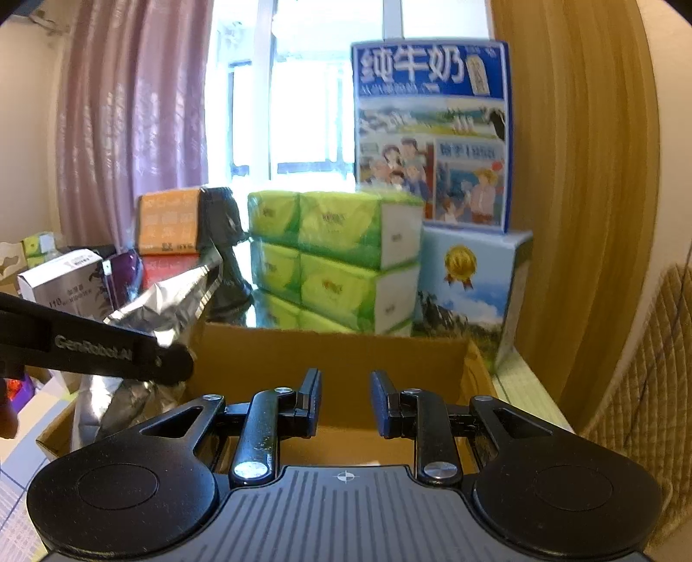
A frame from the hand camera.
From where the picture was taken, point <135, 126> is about 104 cm away.
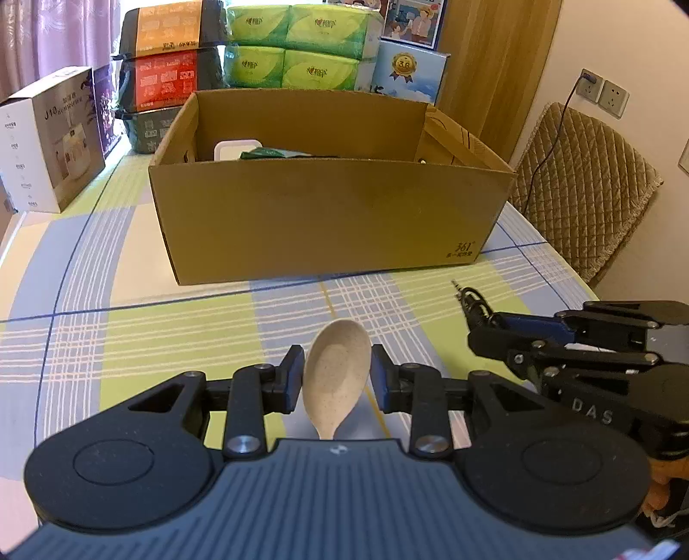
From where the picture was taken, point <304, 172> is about 23 cm away.
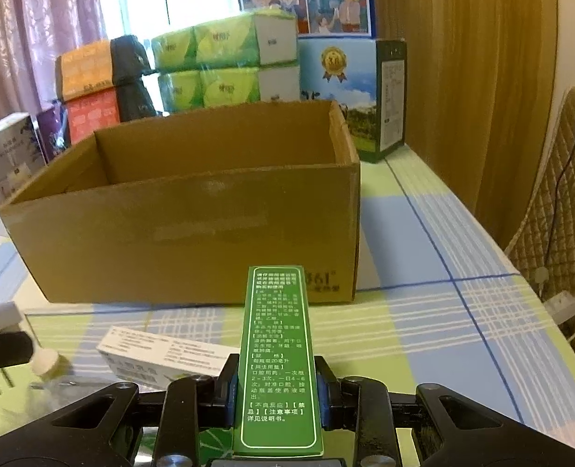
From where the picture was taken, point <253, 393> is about 10 cm away.
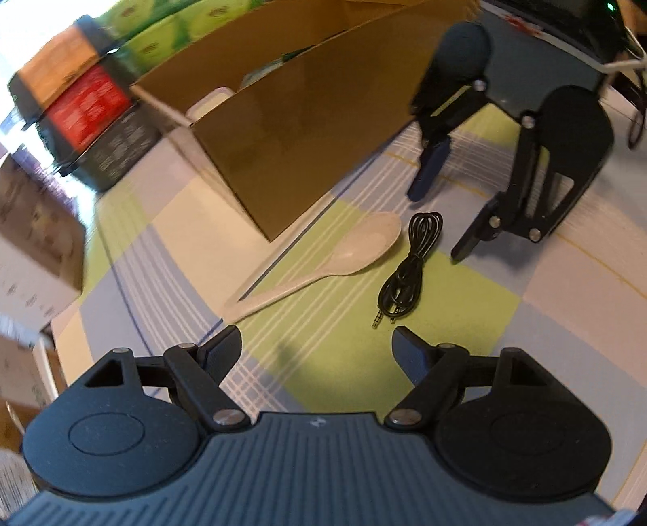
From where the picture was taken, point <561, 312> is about 15 cm away.
